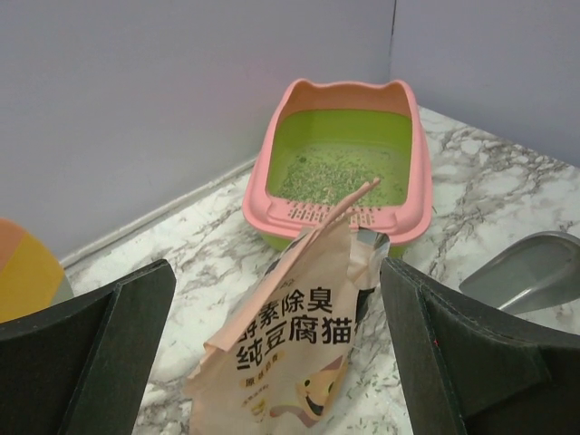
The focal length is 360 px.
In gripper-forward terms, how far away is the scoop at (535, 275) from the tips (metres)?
About 0.126 metres
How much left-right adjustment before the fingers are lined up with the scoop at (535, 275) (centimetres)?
28.4 centimetres to the right
